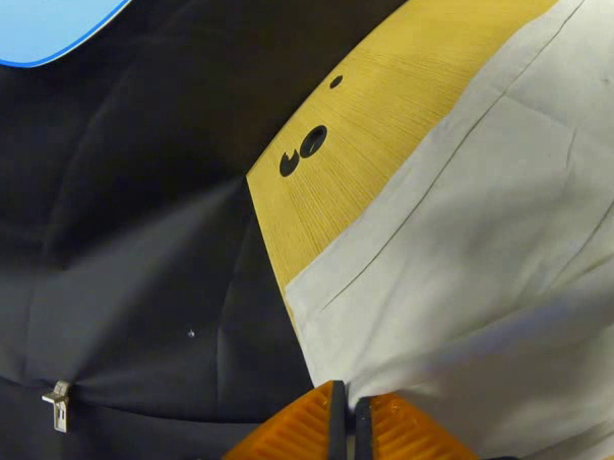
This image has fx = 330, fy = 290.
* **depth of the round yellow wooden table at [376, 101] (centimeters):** 36.0
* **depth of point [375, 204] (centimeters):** 26.7
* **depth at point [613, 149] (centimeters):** 12.2
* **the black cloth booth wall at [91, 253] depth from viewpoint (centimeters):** 45.4
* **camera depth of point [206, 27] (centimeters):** 33.8
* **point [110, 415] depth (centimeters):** 39.3
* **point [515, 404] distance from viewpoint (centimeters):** 11.7
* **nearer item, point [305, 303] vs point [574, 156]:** point [574, 156]
